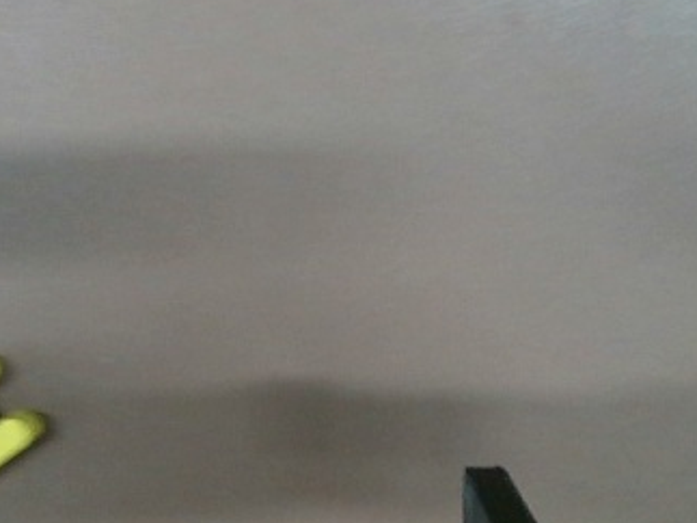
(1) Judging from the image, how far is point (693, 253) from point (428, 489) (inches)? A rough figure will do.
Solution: It's about 4 in.
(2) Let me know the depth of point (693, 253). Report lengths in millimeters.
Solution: Depth: 219 mm.
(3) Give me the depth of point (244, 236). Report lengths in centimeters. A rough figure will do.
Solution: About 22 cm.
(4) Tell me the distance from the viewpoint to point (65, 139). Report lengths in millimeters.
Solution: Maybe 217 mm.
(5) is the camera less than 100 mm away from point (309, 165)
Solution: no
